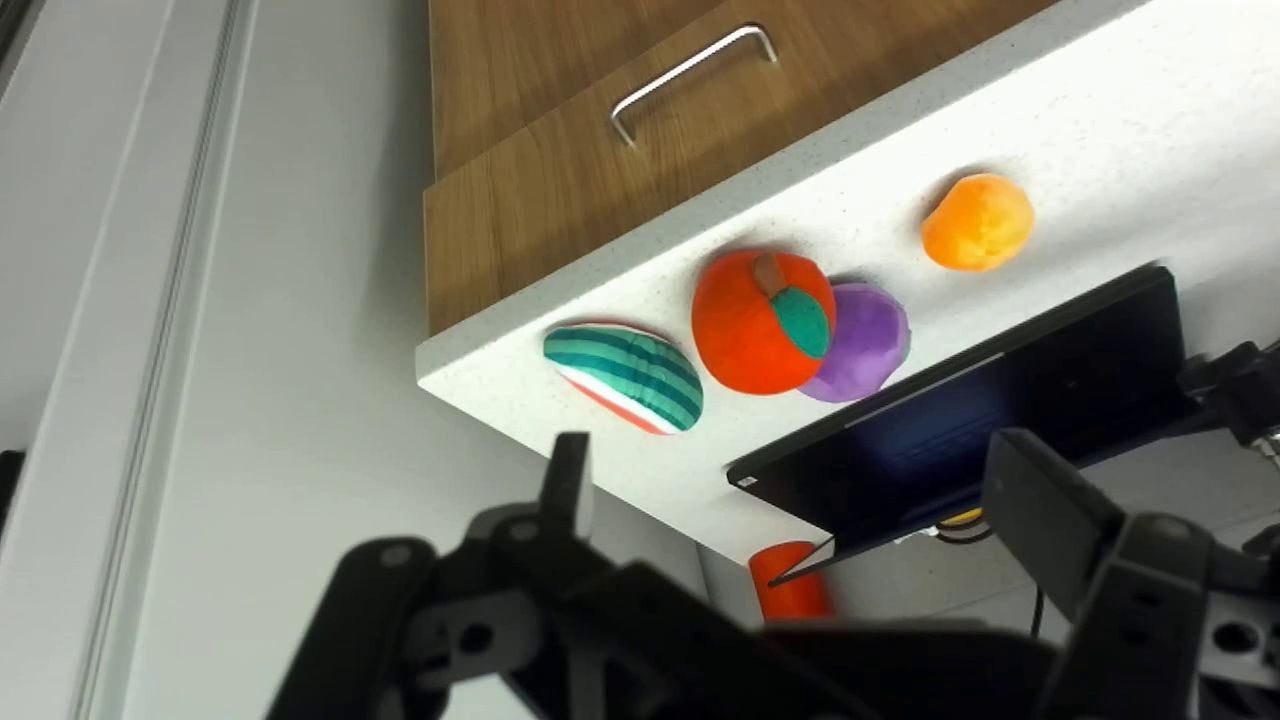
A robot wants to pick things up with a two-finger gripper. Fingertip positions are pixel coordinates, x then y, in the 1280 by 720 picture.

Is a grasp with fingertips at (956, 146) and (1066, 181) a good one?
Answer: No

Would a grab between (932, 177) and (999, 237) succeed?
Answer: Yes

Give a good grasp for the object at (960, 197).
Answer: [[901, 249], [1037, 170]]

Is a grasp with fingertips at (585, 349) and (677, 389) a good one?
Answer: No

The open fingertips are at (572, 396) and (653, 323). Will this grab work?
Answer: Yes

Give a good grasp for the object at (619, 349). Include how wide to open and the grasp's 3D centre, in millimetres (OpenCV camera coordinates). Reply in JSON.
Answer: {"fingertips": [[580, 399], [657, 325]], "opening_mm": 84, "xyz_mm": [-16, 2, 451]}

